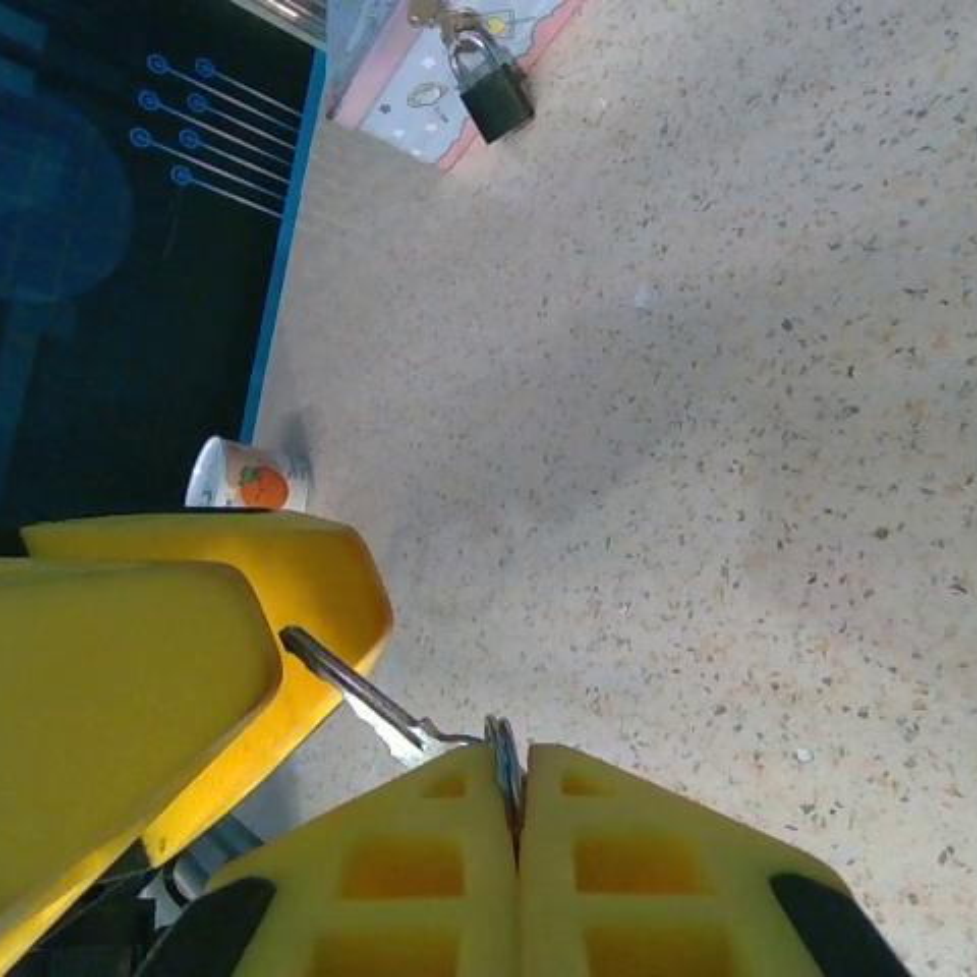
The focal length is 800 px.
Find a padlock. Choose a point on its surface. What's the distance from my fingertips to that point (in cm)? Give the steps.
Where the fingertips would meet: pixel (519, 792), depth ≈ 9.3 cm
Padlock: pixel (493, 92), depth ≈ 39.7 cm
Ahead = object depth - fingertip depth = 39.7 - 9.3 = 30.4 cm
Right of the fingertips ≈ -0.8 cm
Down from the fingertips ≈ -23.7 cm
Straight-line distance = √(ahead² + right² + down²) = √(30.4² + (-0.8)² + (-23.7)²) = 38.6 cm
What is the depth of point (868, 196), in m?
0.233
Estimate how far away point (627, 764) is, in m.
0.262
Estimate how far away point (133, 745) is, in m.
0.074
